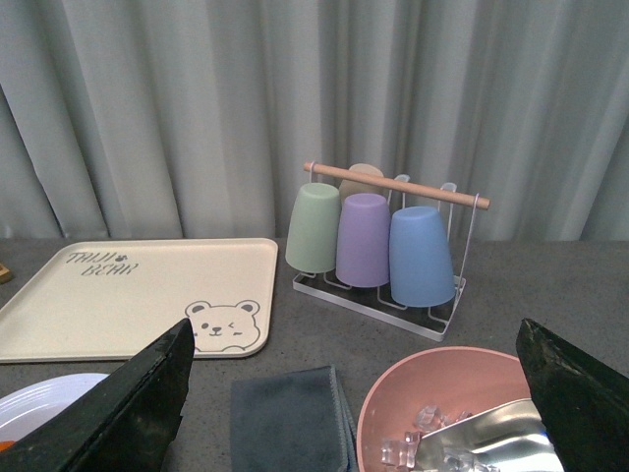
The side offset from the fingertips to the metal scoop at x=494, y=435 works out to 13.8 cm right.
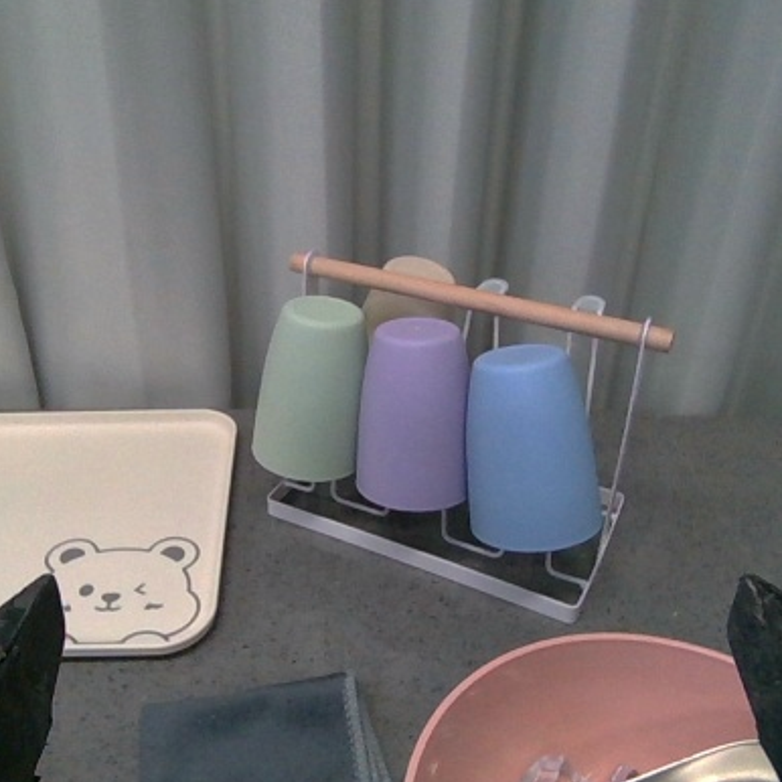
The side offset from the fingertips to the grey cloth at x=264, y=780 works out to 3.3 cm left.
